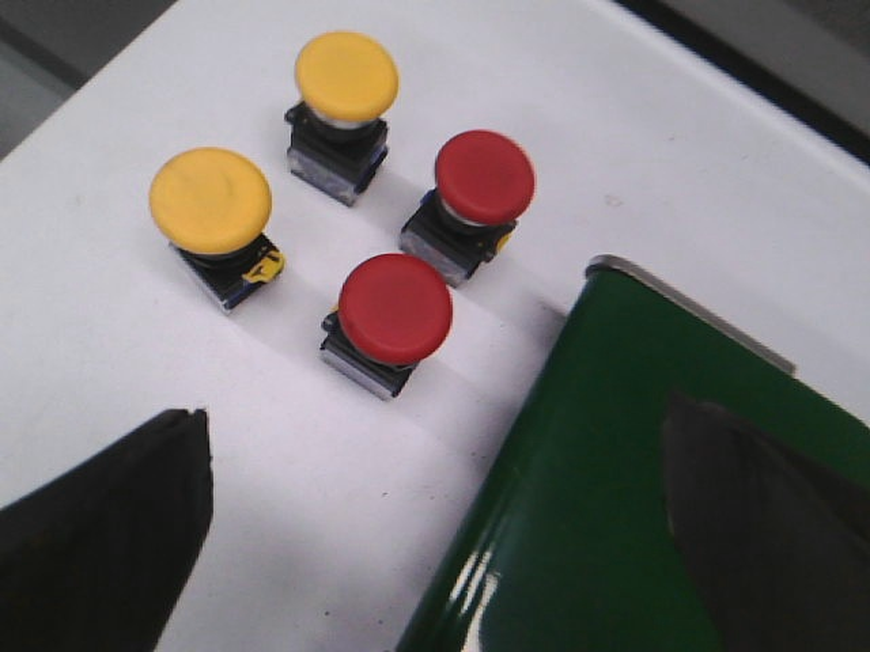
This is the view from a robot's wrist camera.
If the yellow button seen at [210, 193] were packed so it is in the same image column as the red button seen at [394, 302], would that mean pushing it left?
A) yes
B) no

B

Starting at the red button seen at [394, 302] and applying the offset to the yellow button seen at [210, 193] twice, on which side of the yellow button seen at [210, 193] do you land, left or right?
A) left
B) right

A

